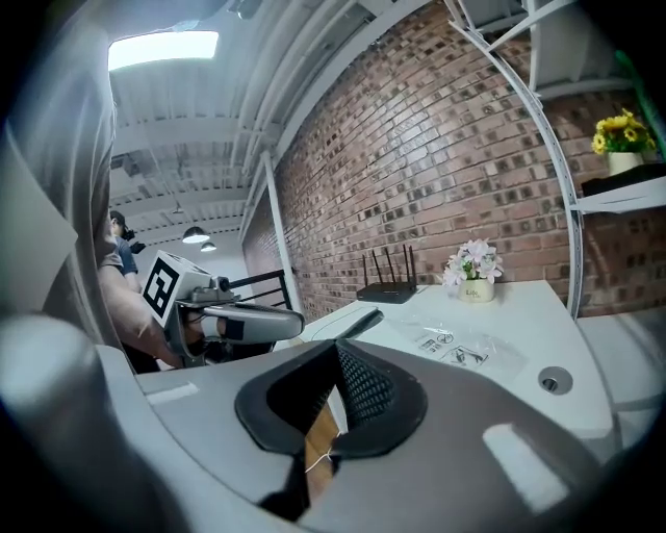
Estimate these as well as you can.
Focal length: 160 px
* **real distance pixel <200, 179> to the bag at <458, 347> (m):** 4.01
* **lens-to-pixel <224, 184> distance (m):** 2.82
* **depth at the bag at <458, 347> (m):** 0.27
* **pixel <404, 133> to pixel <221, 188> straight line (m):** 3.83
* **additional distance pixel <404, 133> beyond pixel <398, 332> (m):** 0.23
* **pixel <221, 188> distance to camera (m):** 2.89
